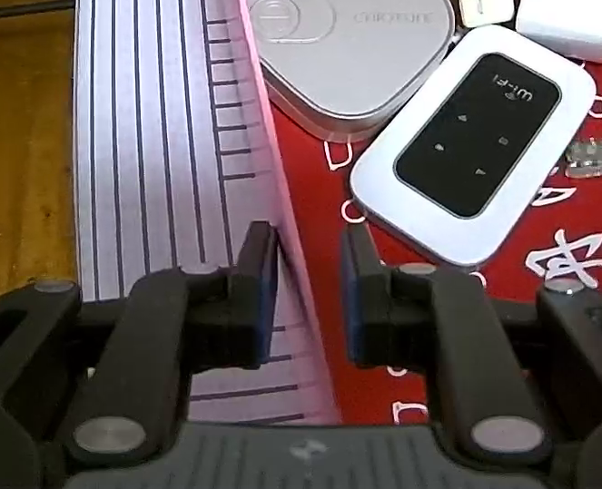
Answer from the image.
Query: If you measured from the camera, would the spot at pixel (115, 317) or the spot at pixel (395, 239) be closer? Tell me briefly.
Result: The spot at pixel (115, 317) is the nearer one.
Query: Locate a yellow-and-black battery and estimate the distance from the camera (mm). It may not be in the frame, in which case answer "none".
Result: none
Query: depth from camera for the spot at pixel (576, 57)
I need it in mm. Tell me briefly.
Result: Close to 255 millimetres.
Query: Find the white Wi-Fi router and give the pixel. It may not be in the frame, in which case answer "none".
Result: (471, 143)
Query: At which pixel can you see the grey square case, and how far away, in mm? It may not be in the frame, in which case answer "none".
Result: (349, 28), 241 millimetres
